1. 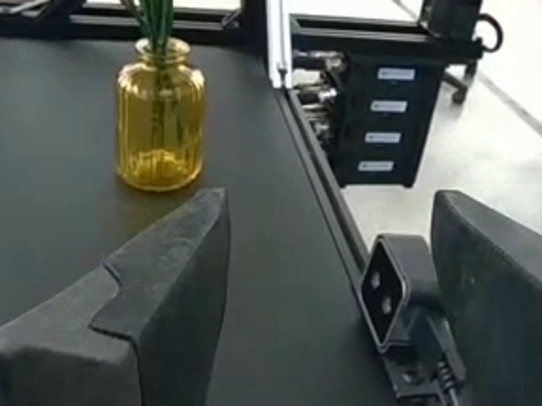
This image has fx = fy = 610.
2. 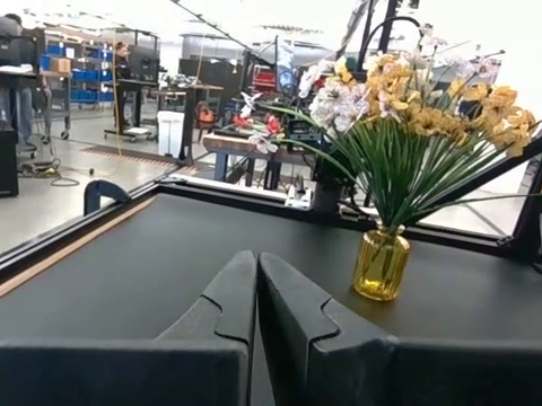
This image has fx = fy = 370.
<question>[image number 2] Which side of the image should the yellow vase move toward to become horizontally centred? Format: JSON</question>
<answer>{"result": "left"}</answer>
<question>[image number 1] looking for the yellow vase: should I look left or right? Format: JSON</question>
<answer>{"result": "left"}</answer>
